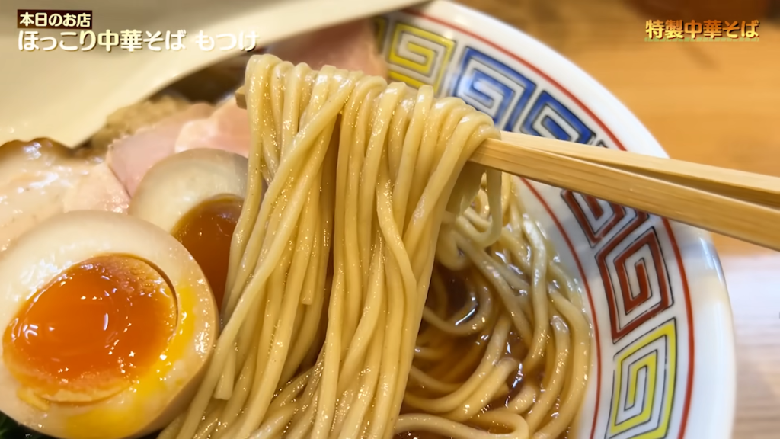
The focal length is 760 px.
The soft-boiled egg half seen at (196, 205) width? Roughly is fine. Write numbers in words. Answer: Four centimetres
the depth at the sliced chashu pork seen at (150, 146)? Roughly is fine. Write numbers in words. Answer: Twenty-two centimetres
